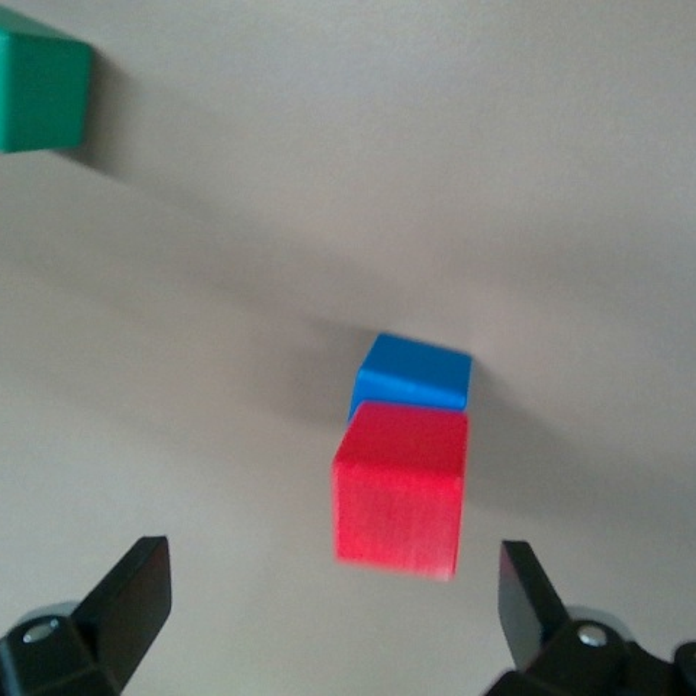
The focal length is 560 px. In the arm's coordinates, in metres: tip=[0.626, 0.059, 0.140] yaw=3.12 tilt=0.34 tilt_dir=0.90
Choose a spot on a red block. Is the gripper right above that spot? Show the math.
Red block: at (398, 467)
Where the gripper would land: (368, 477)
Error right in the image ~ 0.010 m
Error up in the image ~ 0.002 m
Image right, in the arm's axes = (cos(yaw), sin(yaw)) = (cos(3.12), sin(3.12)) = (-1.000, 0.022)
Image up, in the arm's axes = (-sin(yaw), cos(yaw)) = (-0.022, -1.000)
Move = error right * image right + error up * image up = 0.010 * (-1.000, 0.022) + 0.002 * (-0.022, -1.000) = (-0.010, -0.002) m
New position = tip + move = (0.626, 0.059) + (-0.010, -0.002) = (0.616, 0.057) m
Length of the move = sqrt((-0.010)**2 + (-0.002)**2) = 0.010 m
Lined up (within 0.02 m)? 0.010 < 0.02, so yes
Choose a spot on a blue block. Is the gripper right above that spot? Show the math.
Blue block: at (405, 370)
Where the gripper would land: (368, 477)
Error right in the image ~ 0.003 m
Error up in the image ~ 0.012 m
Image right, in the arm's axes = (cos(yaw), sin(yaw)) = (cos(3.12), sin(3.12)) = (-1.000, 0.022)
Image up, in the arm's axes = (-sin(yaw), cos(yaw)) = (-0.022, -1.000)
Move = error right * image right + error up * image up = 0.003 * (-1.000, 0.022) + 0.012 * (-0.022, -1.000) = (-0.003, -0.012) m
New position = tip + move = (0.626, 0.059) + (-0.003, -0.012) = (0.623, 0.047) m
Length of the move = sqrt((-0.003)**2 + (-0.012)**2) = 0.012 m
Lined up (within 0.02 m)? 0.012 < 0.02, so yes
